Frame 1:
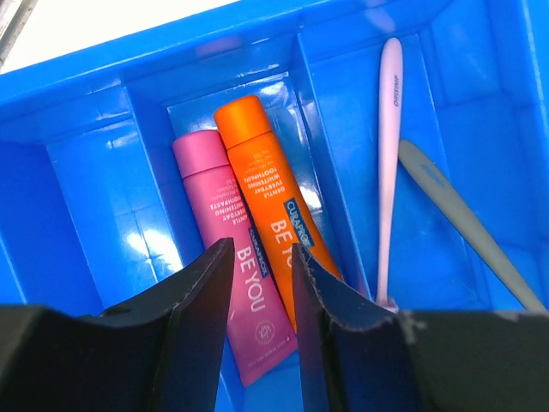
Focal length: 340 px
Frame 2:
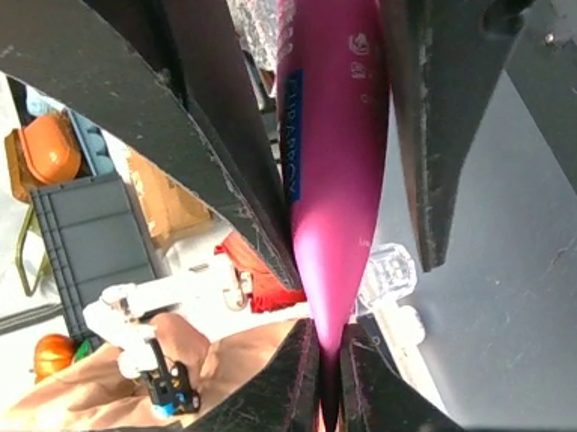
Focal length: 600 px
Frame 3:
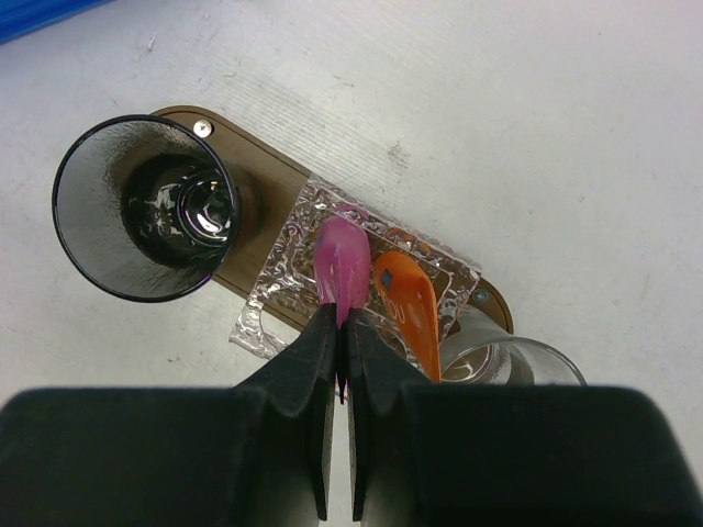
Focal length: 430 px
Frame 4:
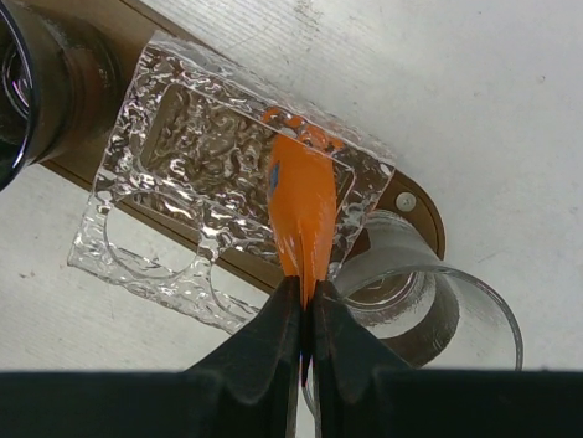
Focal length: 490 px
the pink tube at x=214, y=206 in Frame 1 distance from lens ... 18.9cm
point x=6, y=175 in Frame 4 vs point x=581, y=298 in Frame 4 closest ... point x=6, y=175 in Frame 4
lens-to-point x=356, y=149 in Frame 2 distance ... 13.0cm
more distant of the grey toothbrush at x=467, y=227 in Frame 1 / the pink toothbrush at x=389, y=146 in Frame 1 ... the pink toothbrush
